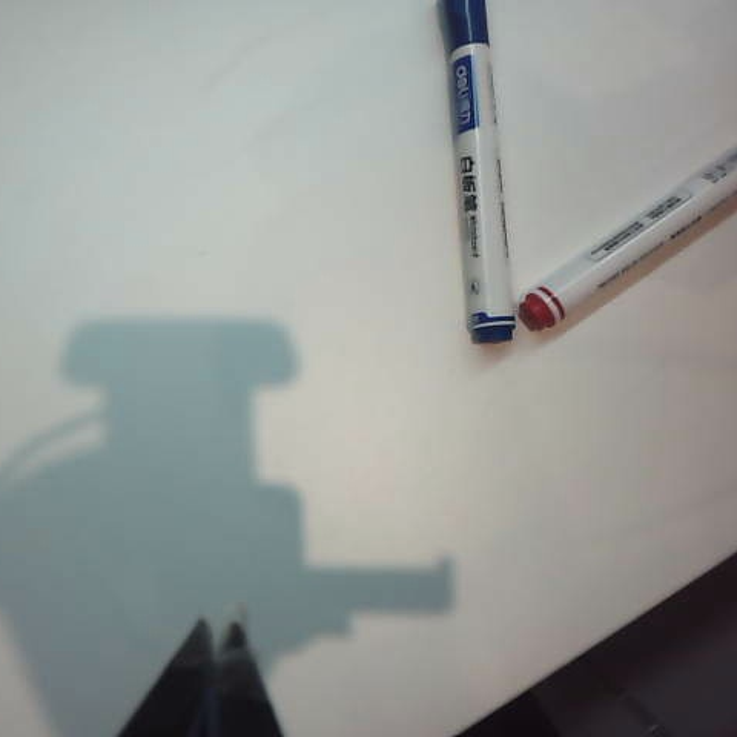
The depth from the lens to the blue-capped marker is 26 cm.
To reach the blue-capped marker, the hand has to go right.
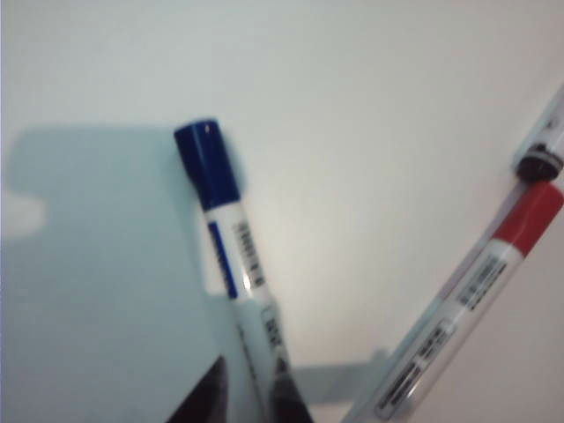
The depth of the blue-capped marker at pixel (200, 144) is 14 cm.
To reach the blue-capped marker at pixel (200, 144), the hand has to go left.
